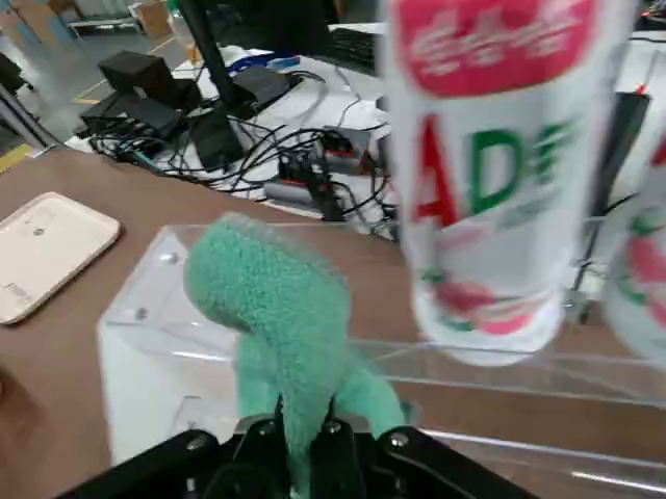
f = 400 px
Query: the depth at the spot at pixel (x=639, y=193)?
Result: Roughly 14.5 cm from the viewpoint.
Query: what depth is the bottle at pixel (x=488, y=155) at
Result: Depth: 10.3 cm.
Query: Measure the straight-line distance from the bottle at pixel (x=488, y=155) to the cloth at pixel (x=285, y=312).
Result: 7.1 cm or so.
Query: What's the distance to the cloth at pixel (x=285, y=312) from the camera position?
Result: 12.1 cm, roughly.
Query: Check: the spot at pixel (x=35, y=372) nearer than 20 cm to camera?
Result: No.
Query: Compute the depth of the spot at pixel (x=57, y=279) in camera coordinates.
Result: Roughly 61.4 cm from the viewpoint.
